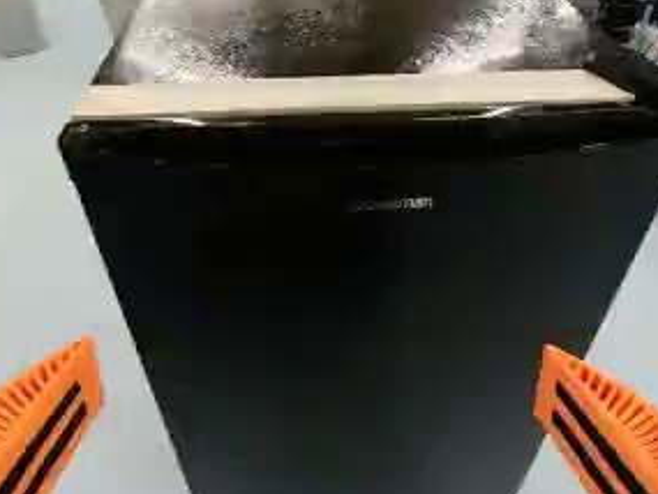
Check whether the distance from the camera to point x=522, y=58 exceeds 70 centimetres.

No

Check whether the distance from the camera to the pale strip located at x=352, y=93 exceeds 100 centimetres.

No

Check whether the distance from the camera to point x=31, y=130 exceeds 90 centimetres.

Yes

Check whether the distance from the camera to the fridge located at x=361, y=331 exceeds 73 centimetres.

No

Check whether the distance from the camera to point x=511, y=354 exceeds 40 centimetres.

Yes

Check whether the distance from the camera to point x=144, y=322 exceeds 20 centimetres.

Yes

